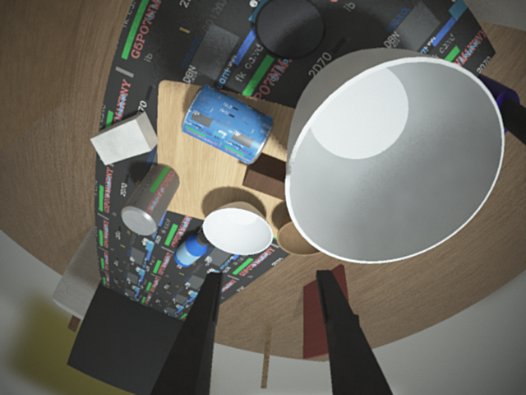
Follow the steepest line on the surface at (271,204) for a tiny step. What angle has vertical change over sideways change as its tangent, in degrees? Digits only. 0
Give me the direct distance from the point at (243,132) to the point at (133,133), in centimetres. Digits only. 19.3
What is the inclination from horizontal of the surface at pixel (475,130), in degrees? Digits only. 88
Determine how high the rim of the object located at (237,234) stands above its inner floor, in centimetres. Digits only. 5.2
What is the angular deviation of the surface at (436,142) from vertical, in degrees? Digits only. 12
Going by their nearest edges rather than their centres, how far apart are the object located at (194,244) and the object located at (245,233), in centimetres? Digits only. 4.3
